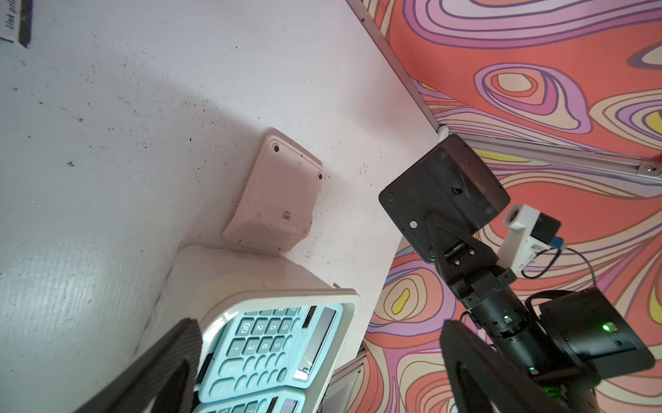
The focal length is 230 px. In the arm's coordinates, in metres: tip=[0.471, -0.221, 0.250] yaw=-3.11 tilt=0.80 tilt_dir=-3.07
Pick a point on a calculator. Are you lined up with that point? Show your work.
Calculator: pixel (272, 345)
Spot straight below the gripper: (173, 185)
Offset right in the image ≈ 0.030 m
Offset up in the image ≈ -0.164 m
Image right, in the arm's axes = (cos(yaw), sin(yaw)) = (cos(-3.11), sin(-3.11)) = (-1.000, -0.032)
Image up, in the arm's axes = (-sin(yaw), cos(yaw)) = (0.032, -1.000)
Move = offset right * image right + offset up * image up = 0.030 * (-1.000, -0.032) + (-0.164) * (0.032, -1.000) = (-0.035, 0.163) m
New position = tip + move = (0.471, -0.221) + (-0.035, 0.163) = (0.436, -0.058) m
Length of the move = sqrt((-0.035)^2 + 0.163^2) = 0.167 m
Lined up (within 0.02 m)? 0.167 >= 0.02, so no
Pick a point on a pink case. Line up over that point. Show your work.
Pink case: pixel (272, 220)
Spot straight below the gripper: (173, 185)
Offset right in the image ≈ 0.090 m
Offset up in the image ≈ -0.062 m
Image right, in the arm's axes = (cos(yaw), sin(yaw)) = (cos(-3.11), sin(-3.11)) = (-1.000, -0.032)
Image up, in the arm's axes = (-sin(yaw), cos(yaw)) = (0.032, -1.000)
Move = offset right * image right + offset up * image up = 0.090 * (-1.000, -0.032) + (-0.062) * (0.032, -1.000) = (-0.092, 0.059) m
New position = tip + move = (0.471, -0.221) + (-0.092, 0.059) = (0.379, -0.162) m
Length of the move = sqrt((-0.092)^2 + 0.059^2) = 0.109 m
Already lined up (within 0.02 m)? 0.109 >= 0.02, so no
